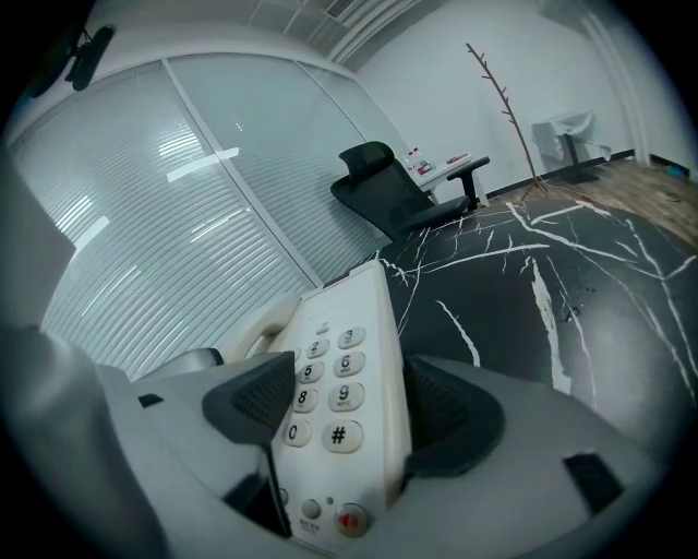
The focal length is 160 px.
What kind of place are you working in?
You are in an office-like room with glass partitions and blinds.

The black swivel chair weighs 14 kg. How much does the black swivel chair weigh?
14 kg.

Find how much deeper the spot at pixel <236, 167> is than the spot at pixel <492, 308> in this image. (Unit: inches)
14.0

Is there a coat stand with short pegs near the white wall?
Yes, a thin brown coat stand is standing near the white wall.

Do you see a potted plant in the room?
No, there isn't one.

